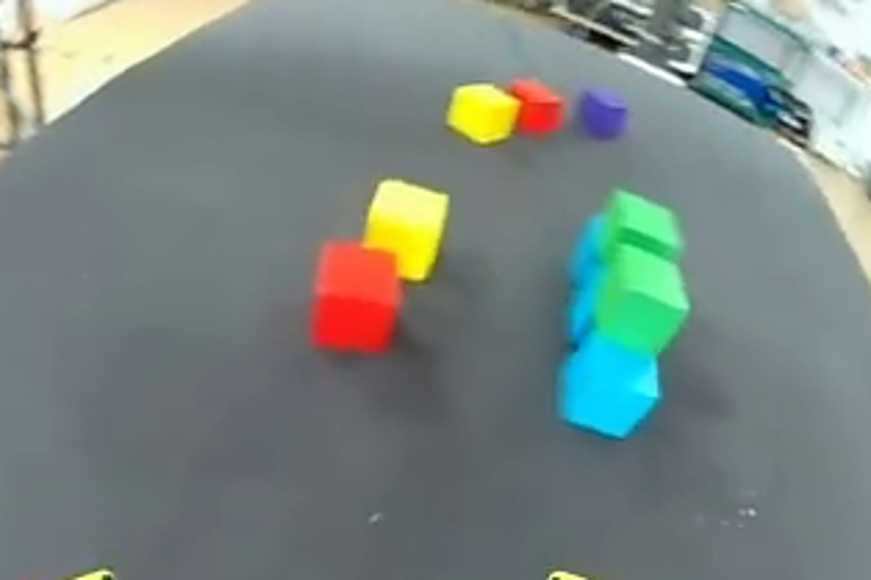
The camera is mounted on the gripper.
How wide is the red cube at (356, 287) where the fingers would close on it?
3.2cm.
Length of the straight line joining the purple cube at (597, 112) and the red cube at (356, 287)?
32.7cm.
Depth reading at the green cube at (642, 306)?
20.4cm.
